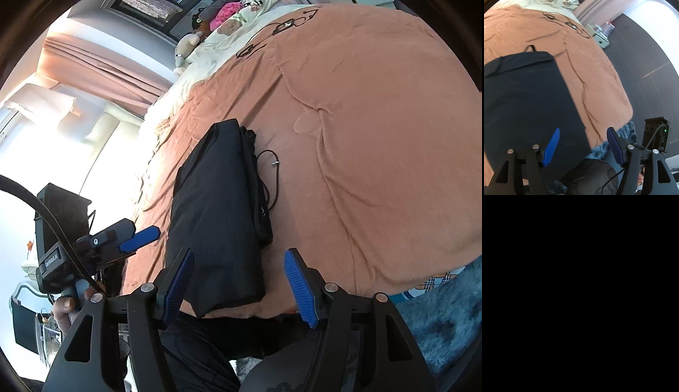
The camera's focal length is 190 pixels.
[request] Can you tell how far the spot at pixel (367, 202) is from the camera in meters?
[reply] 0.17 metres
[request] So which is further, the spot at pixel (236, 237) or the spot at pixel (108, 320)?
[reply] The spot at pixel (236, 237)
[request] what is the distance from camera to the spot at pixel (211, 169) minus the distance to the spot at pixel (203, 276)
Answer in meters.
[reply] 0.07 metres
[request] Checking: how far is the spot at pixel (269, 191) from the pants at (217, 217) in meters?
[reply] 0.09 metres
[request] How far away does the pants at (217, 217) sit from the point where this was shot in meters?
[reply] 0.26 metres
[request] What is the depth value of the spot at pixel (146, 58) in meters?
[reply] 1.05 metres
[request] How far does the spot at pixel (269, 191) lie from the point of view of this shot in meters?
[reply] 0.28 metres
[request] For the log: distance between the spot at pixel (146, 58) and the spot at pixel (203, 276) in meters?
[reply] 1.64 metres
